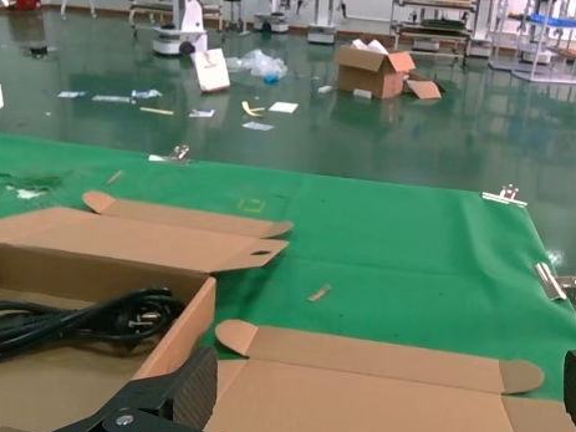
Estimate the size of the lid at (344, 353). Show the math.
True size ≈ 30.8 cm
Edge pixels: (217, 335), (542, 382)
Apparent size = √((542 - 217)² + (382 - 335)²) = 328 px
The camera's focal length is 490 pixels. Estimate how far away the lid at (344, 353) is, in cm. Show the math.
Distance from the camera = focal length × true size / apparent size = 490 × 30.8 / 328 = 46.0 cm
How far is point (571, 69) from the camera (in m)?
6.186
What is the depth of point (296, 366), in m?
0.441
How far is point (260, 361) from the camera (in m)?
0.442
